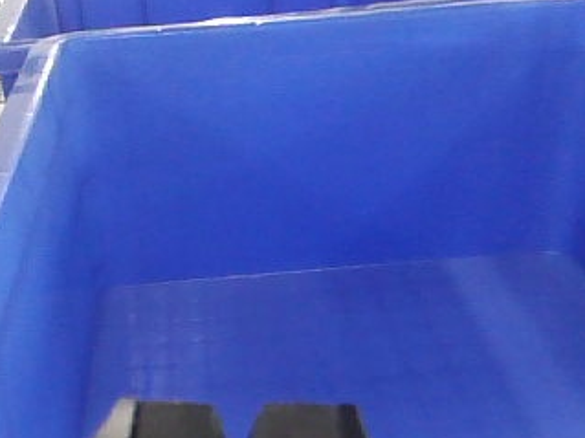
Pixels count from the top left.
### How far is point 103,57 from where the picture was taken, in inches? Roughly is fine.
The depth is 20 in.

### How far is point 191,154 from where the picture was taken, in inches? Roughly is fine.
The depth is 21 in.

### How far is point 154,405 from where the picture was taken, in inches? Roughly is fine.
The depth is 5 in.

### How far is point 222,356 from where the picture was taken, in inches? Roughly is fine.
The depth is 19 in.

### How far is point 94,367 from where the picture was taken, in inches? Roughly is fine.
The depth is 19 in.

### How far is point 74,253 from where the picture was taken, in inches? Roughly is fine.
The depth is 18 in.

